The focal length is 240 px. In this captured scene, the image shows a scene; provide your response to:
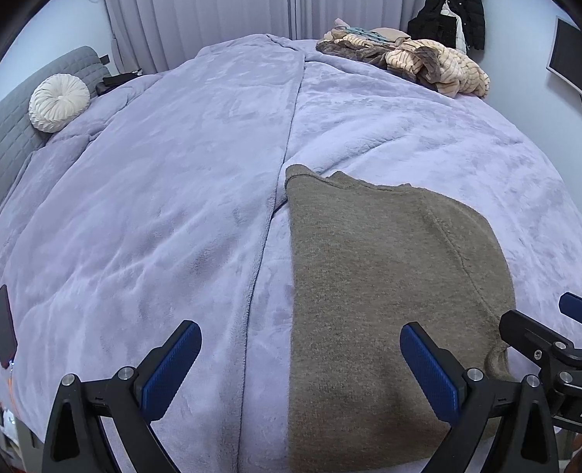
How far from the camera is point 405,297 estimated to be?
162mm

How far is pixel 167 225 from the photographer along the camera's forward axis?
268mm

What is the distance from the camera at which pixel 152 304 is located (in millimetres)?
201

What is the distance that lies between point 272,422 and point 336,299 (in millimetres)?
111

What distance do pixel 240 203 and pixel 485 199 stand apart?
36.5 cm

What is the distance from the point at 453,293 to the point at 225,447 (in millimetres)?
220

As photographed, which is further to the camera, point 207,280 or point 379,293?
point 207,280

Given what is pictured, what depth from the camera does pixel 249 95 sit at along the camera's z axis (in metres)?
0.48

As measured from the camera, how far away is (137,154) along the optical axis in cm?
36.0

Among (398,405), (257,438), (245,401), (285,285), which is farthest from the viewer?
(285,285)

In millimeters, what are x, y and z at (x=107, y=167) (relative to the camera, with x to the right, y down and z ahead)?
(-358, -142, 351)

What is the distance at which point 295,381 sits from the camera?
0.453 feet

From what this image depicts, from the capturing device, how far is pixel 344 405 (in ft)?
0.39

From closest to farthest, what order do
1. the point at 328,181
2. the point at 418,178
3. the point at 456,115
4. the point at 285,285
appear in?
1. the point at 285,285
2. the point at 328,181
3. the point at 418,178
4. the point at 456,115

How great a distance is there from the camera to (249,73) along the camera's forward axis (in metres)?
0.61

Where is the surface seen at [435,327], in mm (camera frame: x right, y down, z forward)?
(110, 67, 147)

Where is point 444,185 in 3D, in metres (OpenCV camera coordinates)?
(0.228, -0.081, 0.300)

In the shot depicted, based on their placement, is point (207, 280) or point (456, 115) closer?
point (207, 280)

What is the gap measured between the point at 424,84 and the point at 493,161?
1.298 ft

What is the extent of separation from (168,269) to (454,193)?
38.9 centimetres

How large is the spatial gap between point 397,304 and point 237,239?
17.3 centimetres

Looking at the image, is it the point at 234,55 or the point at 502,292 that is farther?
the point at 234,55

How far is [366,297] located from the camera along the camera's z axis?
6.36 inches
